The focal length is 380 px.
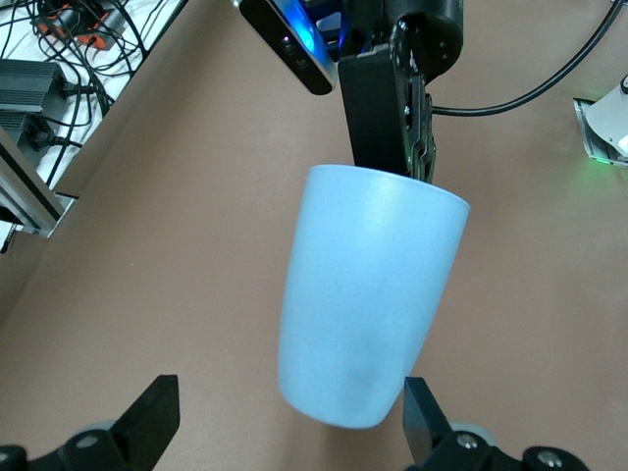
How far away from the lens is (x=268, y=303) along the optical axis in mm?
531

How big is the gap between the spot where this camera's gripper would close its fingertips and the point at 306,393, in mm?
13

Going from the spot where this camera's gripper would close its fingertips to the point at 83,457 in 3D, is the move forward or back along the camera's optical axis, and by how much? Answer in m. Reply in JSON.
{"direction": "back", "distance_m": 0.067}

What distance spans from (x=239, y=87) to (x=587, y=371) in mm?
753

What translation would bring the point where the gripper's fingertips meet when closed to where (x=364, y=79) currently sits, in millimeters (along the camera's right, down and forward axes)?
(33, -137, 13)

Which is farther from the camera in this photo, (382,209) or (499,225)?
(499,225)

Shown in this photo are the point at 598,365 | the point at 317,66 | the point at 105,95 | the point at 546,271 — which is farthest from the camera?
the point at 105,95

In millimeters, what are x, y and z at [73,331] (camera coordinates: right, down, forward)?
(-309, 116, 478)

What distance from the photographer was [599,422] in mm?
506

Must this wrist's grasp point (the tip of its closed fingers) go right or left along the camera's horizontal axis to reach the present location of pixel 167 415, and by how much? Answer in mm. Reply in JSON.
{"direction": "left", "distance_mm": 45}

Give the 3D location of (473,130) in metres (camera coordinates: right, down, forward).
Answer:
(0.317, -0.223, 0.767)

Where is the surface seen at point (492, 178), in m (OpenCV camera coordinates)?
(0.327, -0.115, 0.707)

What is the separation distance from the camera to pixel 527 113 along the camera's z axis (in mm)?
818

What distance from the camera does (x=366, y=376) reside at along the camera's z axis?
16.5cm

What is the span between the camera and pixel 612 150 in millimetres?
789

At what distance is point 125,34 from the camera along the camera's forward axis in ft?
2.526

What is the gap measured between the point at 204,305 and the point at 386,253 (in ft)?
1.362

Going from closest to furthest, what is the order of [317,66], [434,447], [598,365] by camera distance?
[434,447]
[317,66]
[598,365]

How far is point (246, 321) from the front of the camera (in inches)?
20.22

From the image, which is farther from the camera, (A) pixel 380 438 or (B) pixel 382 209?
(A) pixel 380 438

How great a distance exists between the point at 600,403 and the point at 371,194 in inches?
22.62

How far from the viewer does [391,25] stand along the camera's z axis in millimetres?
212

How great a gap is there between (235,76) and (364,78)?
66.0cm

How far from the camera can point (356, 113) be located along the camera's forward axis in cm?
18.6

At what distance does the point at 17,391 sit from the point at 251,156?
0.454 meters

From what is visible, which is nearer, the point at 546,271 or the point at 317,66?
the point at 317,66

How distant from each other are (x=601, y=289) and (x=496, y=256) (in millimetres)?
180
